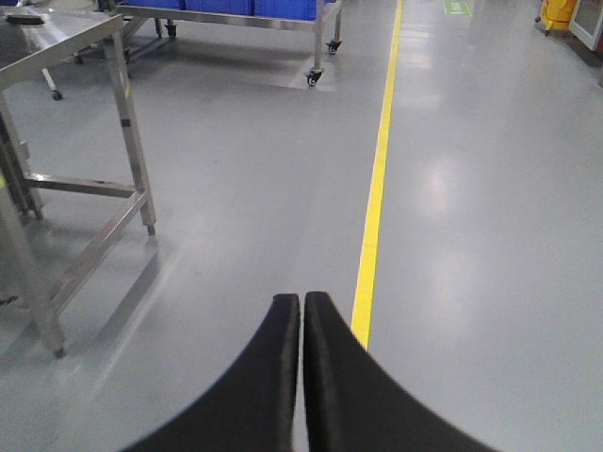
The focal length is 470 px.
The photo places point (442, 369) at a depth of 129 centimetres.
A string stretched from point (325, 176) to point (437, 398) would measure 115 centimetres.
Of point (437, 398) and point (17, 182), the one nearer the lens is point (437, 398).
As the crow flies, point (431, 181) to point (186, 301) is 123 centimetres.
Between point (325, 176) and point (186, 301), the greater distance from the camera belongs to point (325, 176).
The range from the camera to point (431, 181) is 213 centimetres.
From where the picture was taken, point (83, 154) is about 226 centimetres away.
